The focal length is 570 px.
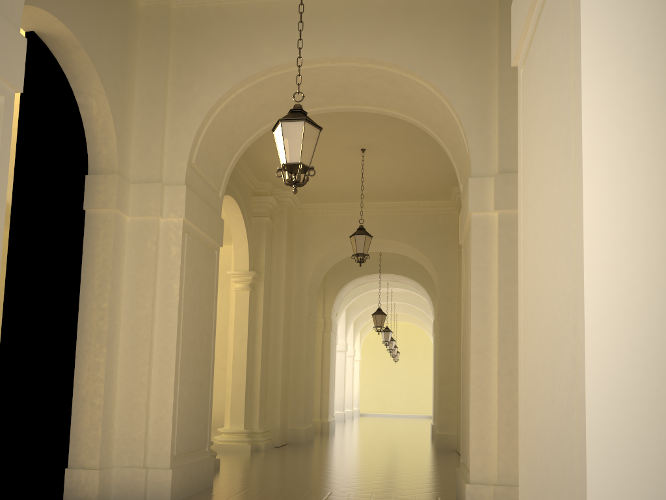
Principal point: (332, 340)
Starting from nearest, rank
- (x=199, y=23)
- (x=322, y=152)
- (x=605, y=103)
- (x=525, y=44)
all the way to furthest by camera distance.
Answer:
(x=605, y=103), (x=525, y=44), (x=199, y=23), (x=322, y=152)

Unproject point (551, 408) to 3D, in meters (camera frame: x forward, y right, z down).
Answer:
(2.66, 1.02, 0.31)

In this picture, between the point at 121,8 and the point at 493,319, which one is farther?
the point at 121,8

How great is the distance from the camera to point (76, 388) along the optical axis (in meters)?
6.84

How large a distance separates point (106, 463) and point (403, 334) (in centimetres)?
3589

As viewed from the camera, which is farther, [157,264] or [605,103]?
[157,264]

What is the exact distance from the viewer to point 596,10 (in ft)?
7.43

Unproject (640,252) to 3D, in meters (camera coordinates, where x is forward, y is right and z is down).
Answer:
(2.16, 1.16, -0.34)

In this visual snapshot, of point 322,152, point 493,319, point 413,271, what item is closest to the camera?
point 493,319

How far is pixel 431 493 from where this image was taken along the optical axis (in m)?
8.26

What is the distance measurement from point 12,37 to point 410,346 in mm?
38499

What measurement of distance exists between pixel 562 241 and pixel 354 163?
10998mm

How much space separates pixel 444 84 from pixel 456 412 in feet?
31.2

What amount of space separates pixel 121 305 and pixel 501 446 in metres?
4.89

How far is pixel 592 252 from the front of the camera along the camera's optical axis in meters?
2.18

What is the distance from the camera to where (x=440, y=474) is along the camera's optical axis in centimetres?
1027

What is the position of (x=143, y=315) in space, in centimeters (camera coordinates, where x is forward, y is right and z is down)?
(713, -237, -32)

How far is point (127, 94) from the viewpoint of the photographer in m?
7.24

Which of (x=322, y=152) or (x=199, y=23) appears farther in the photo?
(x=322, y=152)

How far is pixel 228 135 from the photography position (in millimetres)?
8103

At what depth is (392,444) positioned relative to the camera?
52.5ft

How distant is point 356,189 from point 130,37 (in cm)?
791

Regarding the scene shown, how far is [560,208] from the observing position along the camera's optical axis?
2.55 meters
